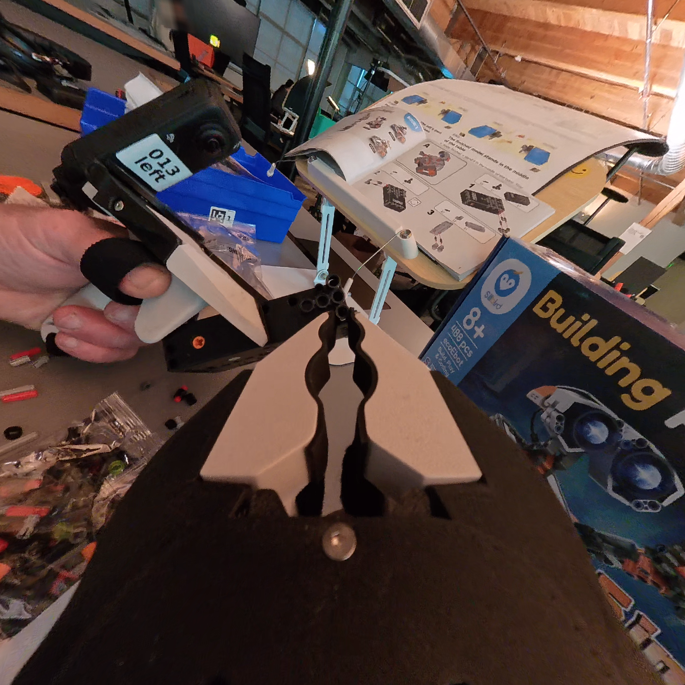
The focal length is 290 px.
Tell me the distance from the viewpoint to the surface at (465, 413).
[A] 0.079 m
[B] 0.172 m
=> [A]
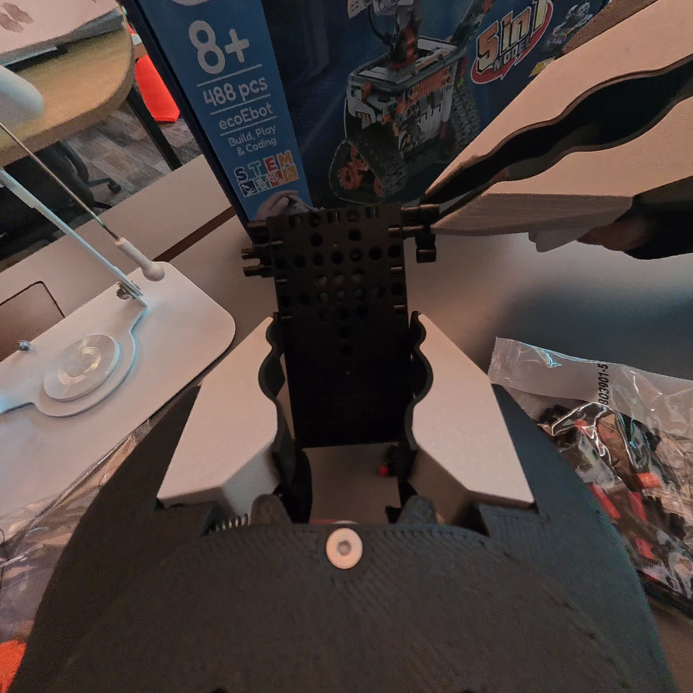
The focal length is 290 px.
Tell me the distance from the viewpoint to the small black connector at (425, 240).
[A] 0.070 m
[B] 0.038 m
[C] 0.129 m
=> [C]
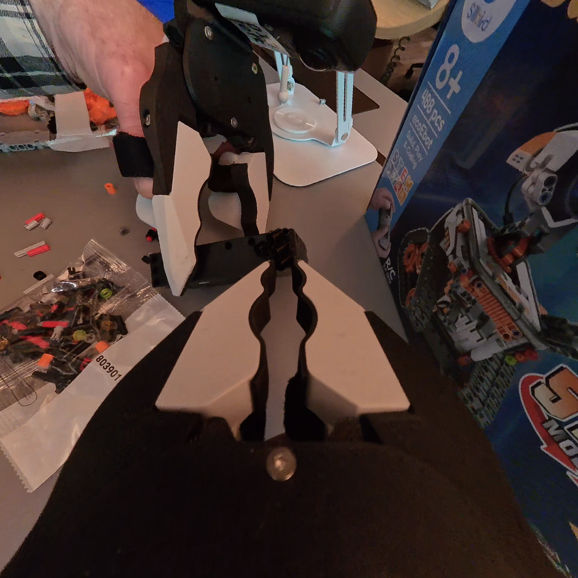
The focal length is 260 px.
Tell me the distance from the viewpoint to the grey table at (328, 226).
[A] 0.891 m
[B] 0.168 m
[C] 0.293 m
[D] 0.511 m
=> [C]
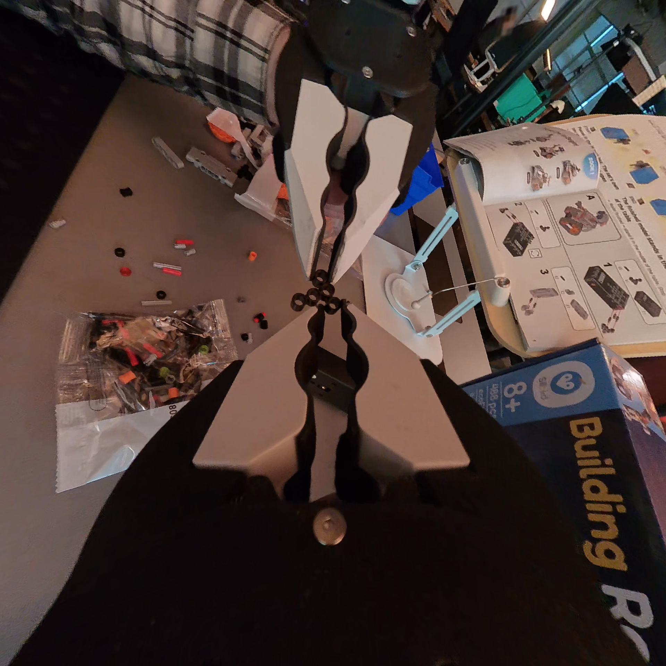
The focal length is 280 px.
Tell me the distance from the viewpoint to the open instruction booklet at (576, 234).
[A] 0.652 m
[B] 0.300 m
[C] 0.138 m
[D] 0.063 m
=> [B]
